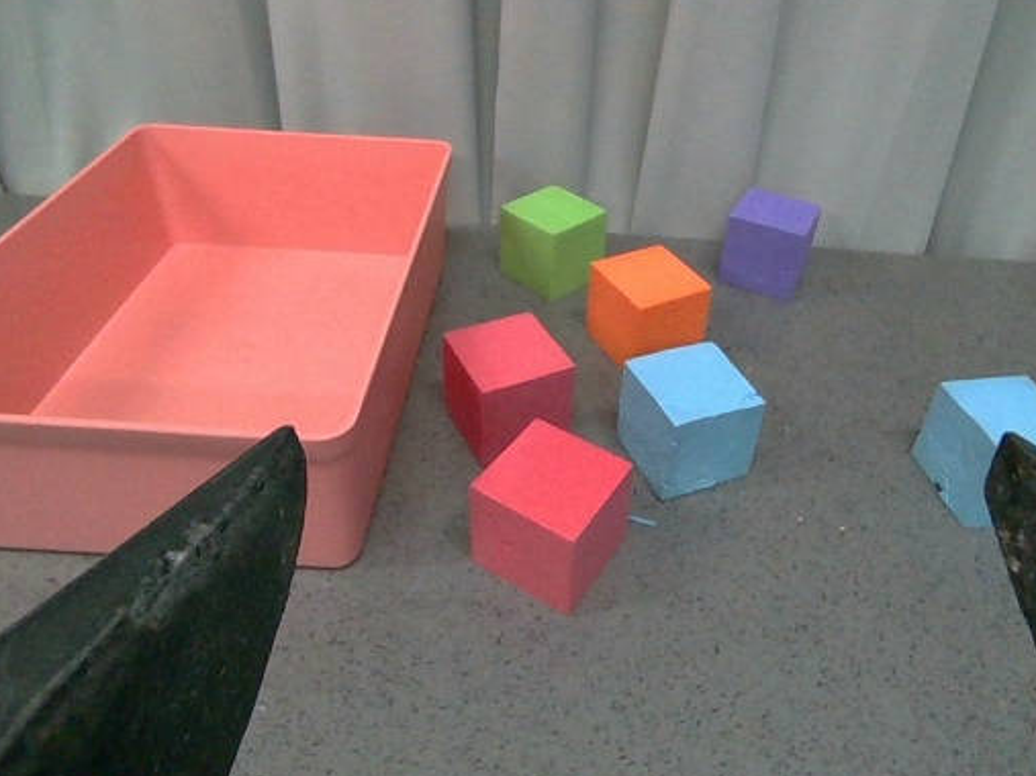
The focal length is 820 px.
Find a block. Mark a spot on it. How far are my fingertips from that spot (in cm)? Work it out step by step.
Where the fingertips would meet: at (647, 458), depth ≈ 10.2 cm
Block: at (550, 503), depth ≈ 38.6 cm
Ahead = object depth - fingertip depth = 38.6 - 10.2 = 28.4 cm
Right of the fingertips ≈ -1.7 cm
Down from the fingertips ≈ 7.3 cm
Total distance = sqrt(ahead^2 + right^2 + down^2) = sqrt(28.4^2 + (-1.7)^2 + 7.3^2) = 29.4 cm
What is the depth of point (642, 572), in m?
0.427
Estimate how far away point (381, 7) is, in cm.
63.3
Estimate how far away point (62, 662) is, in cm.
6.2
